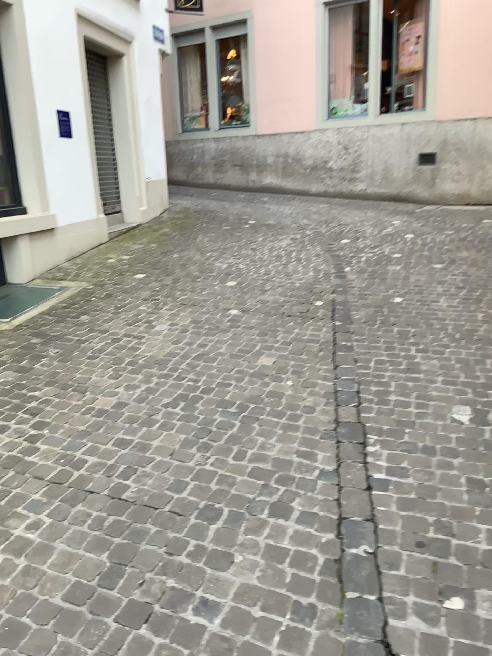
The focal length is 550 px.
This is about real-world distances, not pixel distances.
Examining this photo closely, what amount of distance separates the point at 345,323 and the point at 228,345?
3.18 ft

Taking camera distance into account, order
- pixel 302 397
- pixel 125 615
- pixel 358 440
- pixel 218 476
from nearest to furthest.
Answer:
pixel 125 615, pixel 218 476, pixel 358 440, pixel 302 397

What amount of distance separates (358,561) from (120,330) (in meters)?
2.64

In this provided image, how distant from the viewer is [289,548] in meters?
2.01

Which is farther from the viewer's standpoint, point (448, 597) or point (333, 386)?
point (333, 386)

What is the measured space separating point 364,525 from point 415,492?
1.01 feet

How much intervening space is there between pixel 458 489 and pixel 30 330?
3161 millimetres

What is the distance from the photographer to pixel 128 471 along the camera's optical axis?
2439 mm

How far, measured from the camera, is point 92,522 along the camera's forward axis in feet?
6.98

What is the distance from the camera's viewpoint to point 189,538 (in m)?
2.06

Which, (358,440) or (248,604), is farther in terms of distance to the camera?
(358,440)

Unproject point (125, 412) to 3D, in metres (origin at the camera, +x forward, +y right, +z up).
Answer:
(2.93, -0.64, -0.49)

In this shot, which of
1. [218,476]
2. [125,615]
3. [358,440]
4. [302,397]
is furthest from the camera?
[302,397]

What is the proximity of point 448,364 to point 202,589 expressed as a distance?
2.18 meters

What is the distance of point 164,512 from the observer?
2184mm

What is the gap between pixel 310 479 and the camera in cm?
239

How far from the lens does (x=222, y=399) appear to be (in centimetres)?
305

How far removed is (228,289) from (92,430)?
2.45m

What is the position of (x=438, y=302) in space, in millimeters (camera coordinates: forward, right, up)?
(4402, 1558, 148)

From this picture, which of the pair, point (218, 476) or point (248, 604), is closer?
point (248, 604)

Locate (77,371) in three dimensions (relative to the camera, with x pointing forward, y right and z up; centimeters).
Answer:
(342, -105, -32)

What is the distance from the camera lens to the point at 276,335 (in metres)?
3.94

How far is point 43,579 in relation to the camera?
187 centimetres
